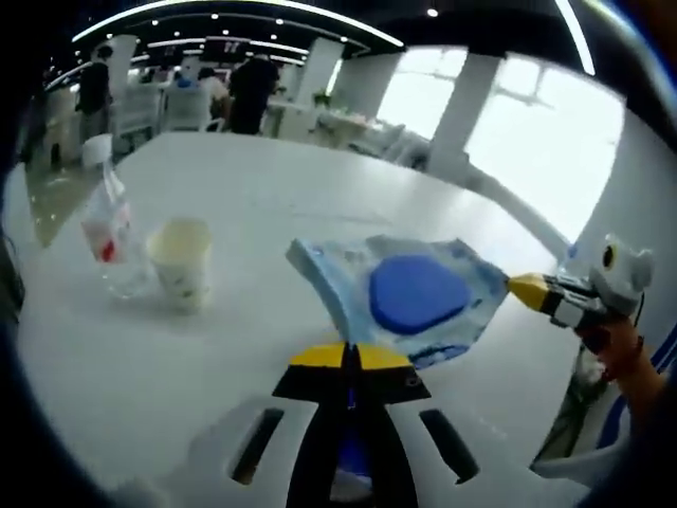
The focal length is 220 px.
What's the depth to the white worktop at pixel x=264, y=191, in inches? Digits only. 17.4
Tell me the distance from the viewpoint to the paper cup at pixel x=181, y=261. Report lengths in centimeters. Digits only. 14.8
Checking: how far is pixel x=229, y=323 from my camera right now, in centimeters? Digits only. 20.1
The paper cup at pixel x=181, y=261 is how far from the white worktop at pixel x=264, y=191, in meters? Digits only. 0.325
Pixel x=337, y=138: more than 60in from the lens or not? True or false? True
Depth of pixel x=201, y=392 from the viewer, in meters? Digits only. 0.135
